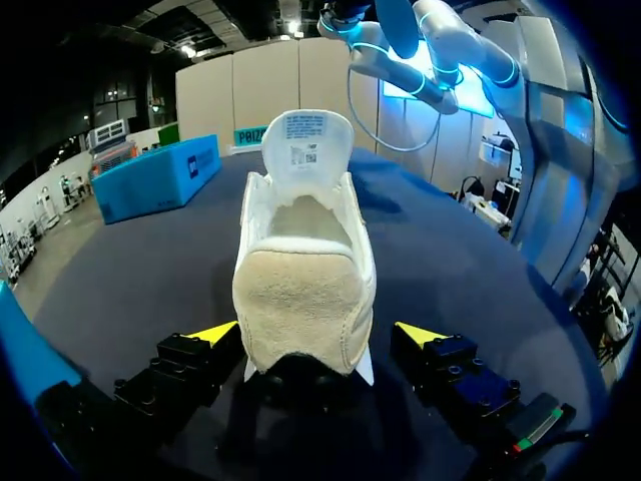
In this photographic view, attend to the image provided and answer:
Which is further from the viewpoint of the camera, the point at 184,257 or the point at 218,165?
the point at 218,165

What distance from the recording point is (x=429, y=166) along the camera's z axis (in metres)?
2.14

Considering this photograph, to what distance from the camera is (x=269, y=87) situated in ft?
5.82

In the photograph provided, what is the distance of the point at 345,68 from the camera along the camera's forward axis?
62.77 inches

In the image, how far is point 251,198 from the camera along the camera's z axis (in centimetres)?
14.8

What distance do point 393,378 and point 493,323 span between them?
0.13 m

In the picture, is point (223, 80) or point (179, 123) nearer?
point (223, 80)

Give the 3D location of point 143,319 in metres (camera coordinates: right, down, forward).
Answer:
(-0.194, 0.082, 0.164)

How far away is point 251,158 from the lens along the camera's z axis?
802 millimetres

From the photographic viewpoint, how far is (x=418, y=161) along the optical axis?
2110 mm

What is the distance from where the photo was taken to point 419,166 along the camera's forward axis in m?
2.15

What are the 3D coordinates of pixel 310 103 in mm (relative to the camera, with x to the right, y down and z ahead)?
(-84, -1486, 1869)

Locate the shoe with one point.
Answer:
(301, 272)

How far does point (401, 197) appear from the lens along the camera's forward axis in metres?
0.43

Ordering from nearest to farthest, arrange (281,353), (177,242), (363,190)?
1. (281,353)
2. (177,242)
3. (363,190)

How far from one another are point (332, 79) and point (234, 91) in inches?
42.84

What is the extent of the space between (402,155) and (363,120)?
1.913ft

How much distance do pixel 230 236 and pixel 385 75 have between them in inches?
23.22
